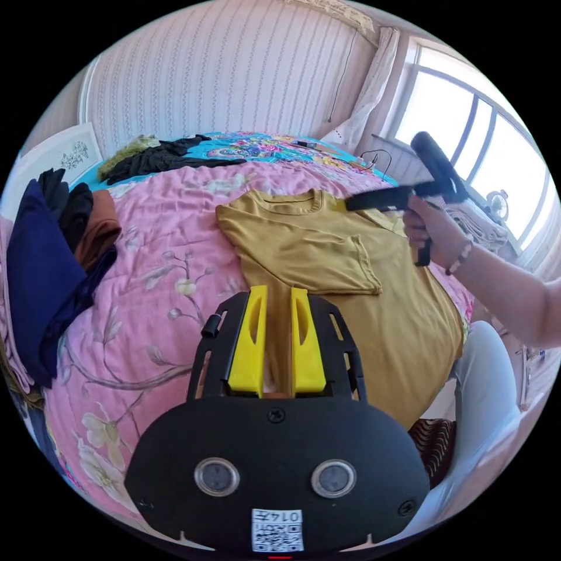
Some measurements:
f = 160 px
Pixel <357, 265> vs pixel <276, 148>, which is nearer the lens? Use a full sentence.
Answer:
Between pixel <357, 265> and pixel <276, 148>, the one that comes first in depth is pixel <357, 265>.
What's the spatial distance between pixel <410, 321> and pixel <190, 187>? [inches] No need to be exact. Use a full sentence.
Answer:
A string stretched from pixel <410, 321> to pixel <190, 187> would measure 24 inches.
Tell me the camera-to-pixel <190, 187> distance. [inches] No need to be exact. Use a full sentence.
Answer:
Pixel <190, 187> appears at a camera distance of 14 inches.
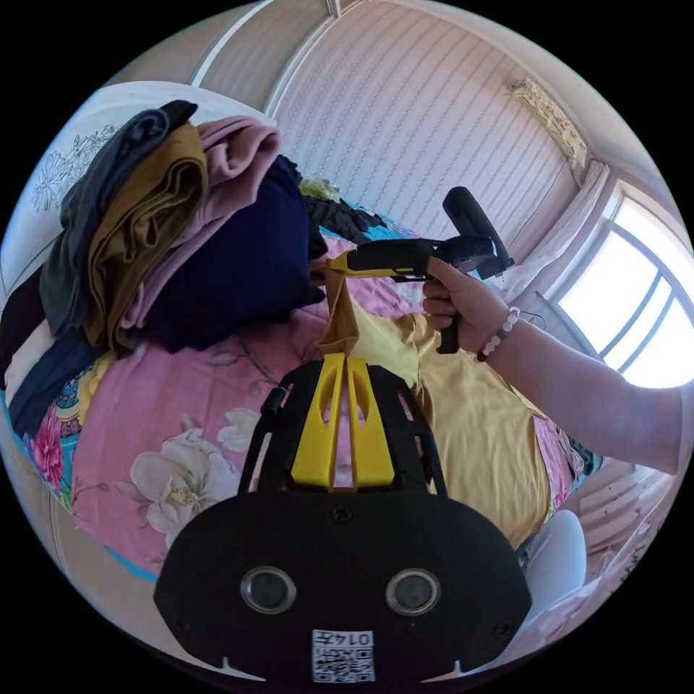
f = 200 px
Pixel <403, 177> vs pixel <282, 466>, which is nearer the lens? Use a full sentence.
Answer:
Between pixel <403, 177> and pixel <282, 466>, the one that comes first in depth is pixel <282, 466>.
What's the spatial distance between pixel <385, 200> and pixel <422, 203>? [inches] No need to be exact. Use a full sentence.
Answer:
A string stretched from pixel <385, 200> to pixel <422, 203> would measure 14 inches.
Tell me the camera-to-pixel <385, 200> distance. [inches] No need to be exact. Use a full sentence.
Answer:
Pixel <385, 200> appears at a camera distance of 62 inches.
